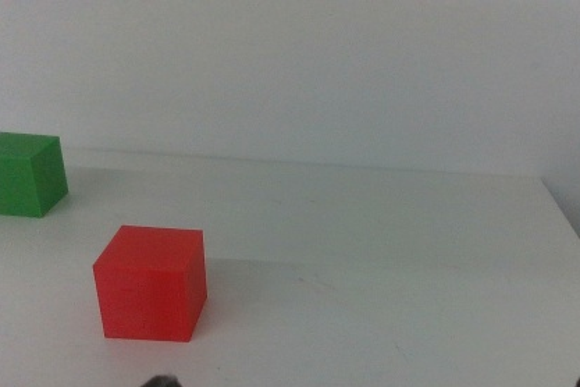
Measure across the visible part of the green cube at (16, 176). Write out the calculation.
Actual size ≈ 6.7 cm
Edge pixels: (16, 134), (16, 216)
Size in pixels = 216 - 134 = 82 px
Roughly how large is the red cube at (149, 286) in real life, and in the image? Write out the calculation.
Actual size ≈ 6.8 cm
Edge pixels: (147, 338), (153, 227)
Size in pixels = √((153 - 147)² + (338 - 227)²) = 111 px
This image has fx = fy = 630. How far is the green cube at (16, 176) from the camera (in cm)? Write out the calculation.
Distance = focal length × actual size / size in pixels = 630 × 6.7 / 82 = 51.5 cm
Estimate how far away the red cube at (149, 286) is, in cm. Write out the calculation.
Distance = focal length × actual size / size in pixels = 630 × 6.8 / 111 = 38.6 cm
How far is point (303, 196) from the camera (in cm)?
56.2
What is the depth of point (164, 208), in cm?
52.1
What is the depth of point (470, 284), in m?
0.466
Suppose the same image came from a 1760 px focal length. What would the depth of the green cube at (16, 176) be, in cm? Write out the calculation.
Distance = focal length × actual size / size in pixels = 1760 × 6.7 / 82 = 143.8 cm
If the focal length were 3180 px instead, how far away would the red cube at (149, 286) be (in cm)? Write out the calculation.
Distance = focal length × actual size / size in pixels = 3180 × 6.8 / 111 = 194.8 cm
